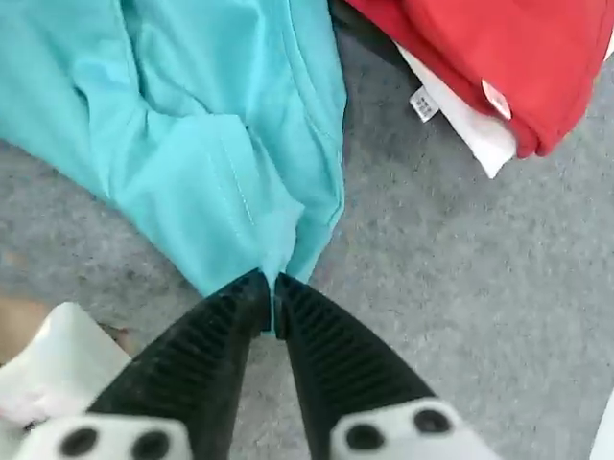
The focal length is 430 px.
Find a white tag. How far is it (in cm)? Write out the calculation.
Position in the image: (420, 101)
Edge pixels: (414, 93), (432, 116)
Apparent size = √((432 − 414)² + (116 − 93)²) = 29 px
Real size ≈ 1.4 cm
Depth = focal length × real size ÷ apparent size = 430 × 1.4 ÷ 29 = 20.8 cm
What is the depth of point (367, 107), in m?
0.24
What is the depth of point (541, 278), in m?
0.34
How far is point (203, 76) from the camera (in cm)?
17.8
